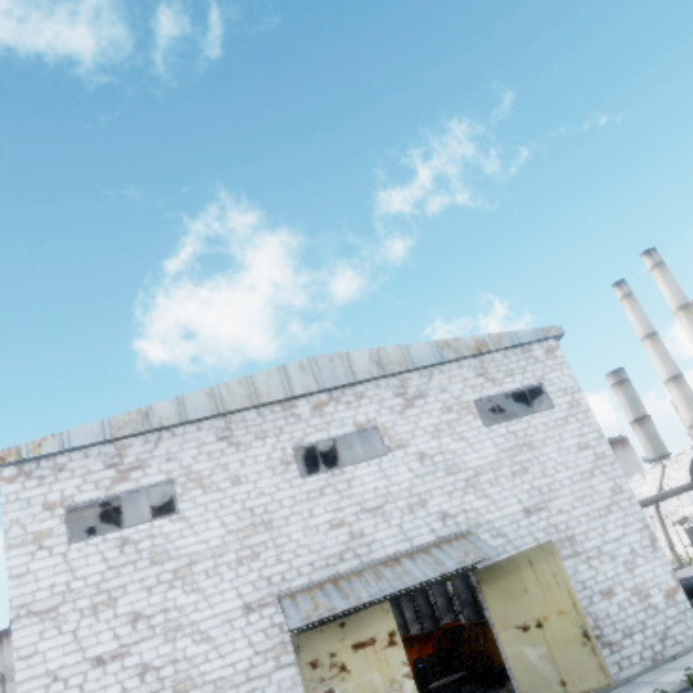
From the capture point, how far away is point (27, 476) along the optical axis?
17.6m

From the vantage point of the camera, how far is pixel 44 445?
17.8 meters

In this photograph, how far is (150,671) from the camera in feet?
51.6

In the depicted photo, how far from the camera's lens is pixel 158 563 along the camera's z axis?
1696 cm

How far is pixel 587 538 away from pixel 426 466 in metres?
5.72

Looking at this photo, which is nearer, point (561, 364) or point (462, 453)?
point (462, 453)

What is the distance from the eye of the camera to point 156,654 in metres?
15.9

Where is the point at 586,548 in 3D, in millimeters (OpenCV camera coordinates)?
(7728, 6608, 18681)

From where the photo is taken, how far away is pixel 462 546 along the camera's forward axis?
17.5 m

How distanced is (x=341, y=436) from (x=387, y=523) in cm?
308

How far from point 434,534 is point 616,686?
6.55 m

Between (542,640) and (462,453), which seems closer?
(542,640)

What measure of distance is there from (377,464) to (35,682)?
1034 centimetres

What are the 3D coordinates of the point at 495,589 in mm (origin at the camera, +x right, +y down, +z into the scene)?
(4420, 7283, 17339)

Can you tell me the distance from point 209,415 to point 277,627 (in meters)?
6.40

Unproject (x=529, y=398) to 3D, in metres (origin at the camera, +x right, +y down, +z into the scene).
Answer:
(7.68, 2.35, 24.58)

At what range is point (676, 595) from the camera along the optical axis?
1833cm

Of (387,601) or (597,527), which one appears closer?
(387,601)

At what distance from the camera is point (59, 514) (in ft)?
56.7

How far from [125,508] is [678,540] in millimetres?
46377

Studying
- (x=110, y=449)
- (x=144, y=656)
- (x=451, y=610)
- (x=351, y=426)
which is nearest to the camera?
(x=144, y=656)

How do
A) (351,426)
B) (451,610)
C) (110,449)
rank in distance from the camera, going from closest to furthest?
(110,449)
(351,426)
(451,610)

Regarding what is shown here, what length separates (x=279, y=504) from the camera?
18126mm
